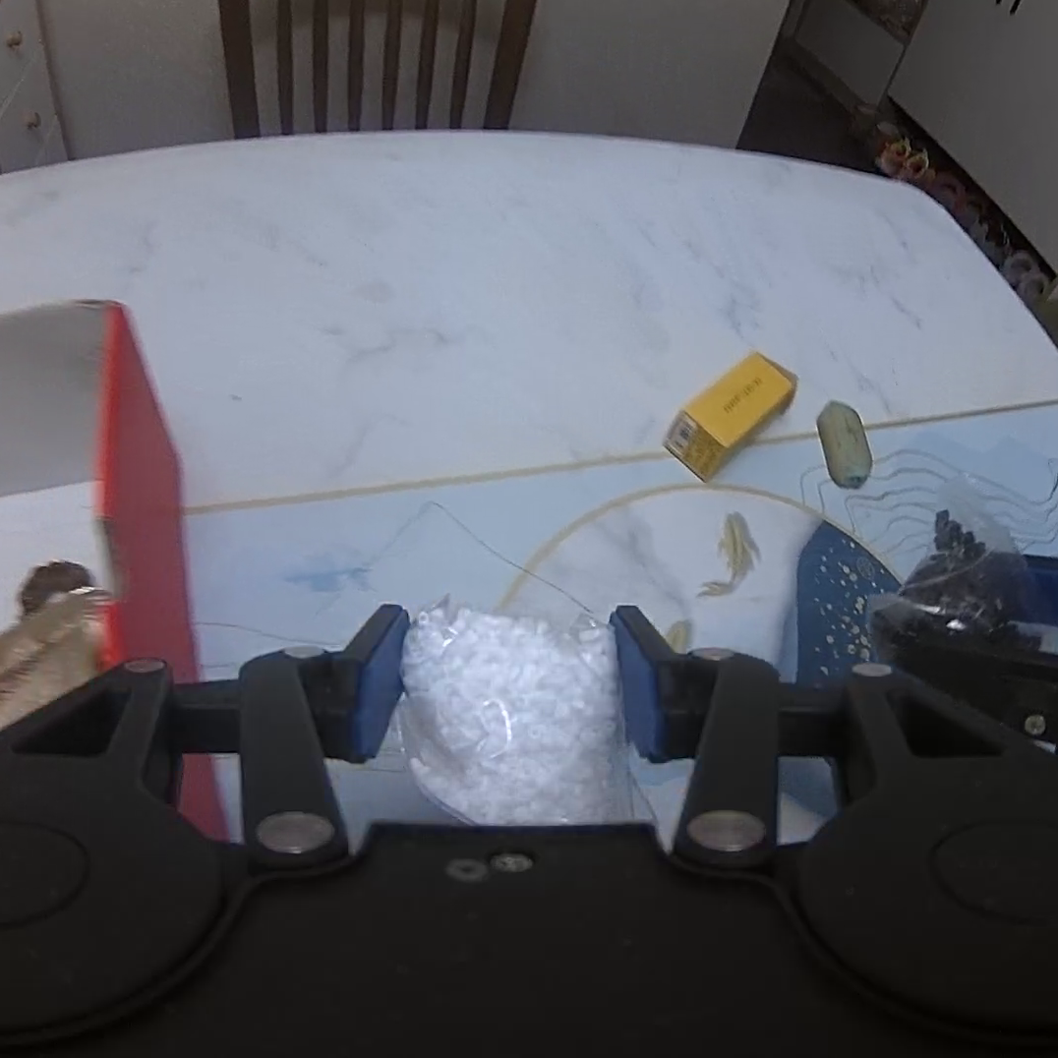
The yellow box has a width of 0.033 m.
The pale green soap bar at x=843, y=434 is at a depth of 0.378 m.
